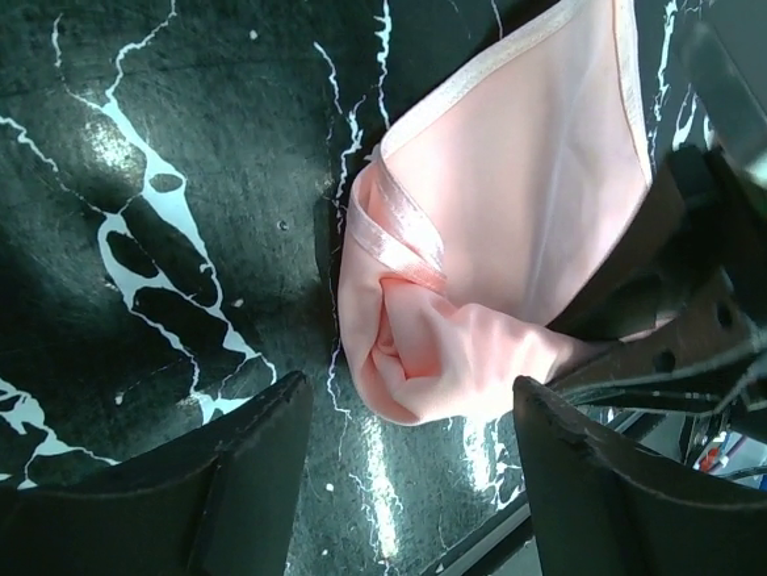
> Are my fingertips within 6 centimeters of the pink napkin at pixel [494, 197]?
no
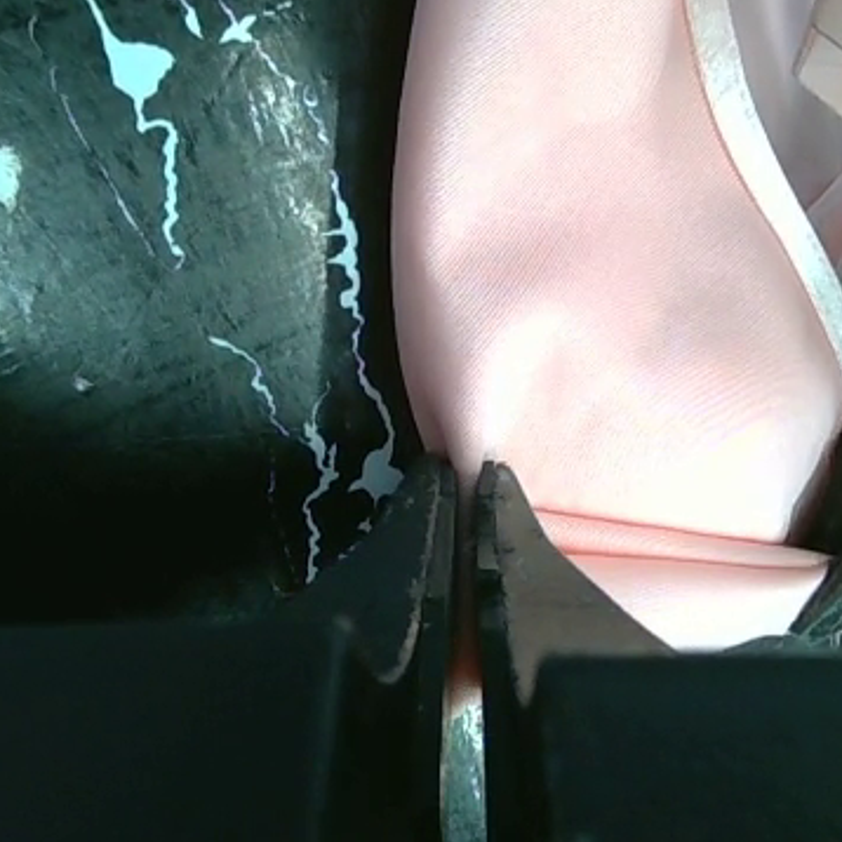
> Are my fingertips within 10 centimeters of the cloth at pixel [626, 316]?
yes
